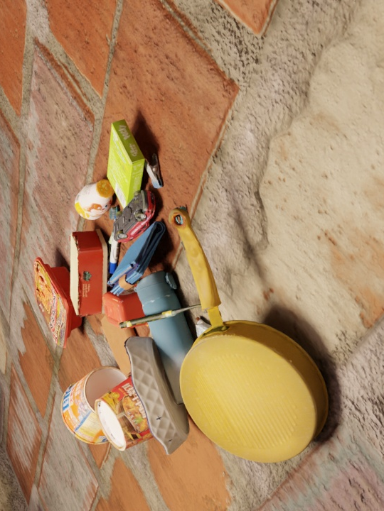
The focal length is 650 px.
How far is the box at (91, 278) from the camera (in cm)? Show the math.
Endpoints: (88, 231), (88, 315)
Actual span ≈ 17.2 cm
Span in the image = 315 - 231 = 84 px
Distance from the camera = focal length × actual span / span in the image = 650 × 17.2 / 84 = 133.1 cm
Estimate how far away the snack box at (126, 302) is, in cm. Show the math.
Endpoints: (102, 312), (139, 300)
Actual span ≈ 7.0 cm
Span in the image = √((139 - 102)² + (312 - 300)²) = 39 px
Distance from the camera = focal length × actual span / span in the image = 650 × 7.0 / 39 = 116.7 cm
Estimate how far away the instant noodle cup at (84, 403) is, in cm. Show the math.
Endpoints: (108, 366), (84, 442)
Actual span ≈ 17.0 cm
Span in the image = √((108 - 84)² + (442 - 366)²) = 80 px
Distance from the camera = focal length × actual span / span in the image = 650 × 17.0 / 80 = 138.1 cm
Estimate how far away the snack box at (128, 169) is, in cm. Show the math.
Endpoints: (127, 124), (120, 207)
Actual span ≈ 14.0 cm
Span in the image = √((127 - 120)² + (207 - 124)²) = 83 px
Distance from the camera = focal length × actual span / span in the image = 650 × 14.0 / 83 = 109.6 cm
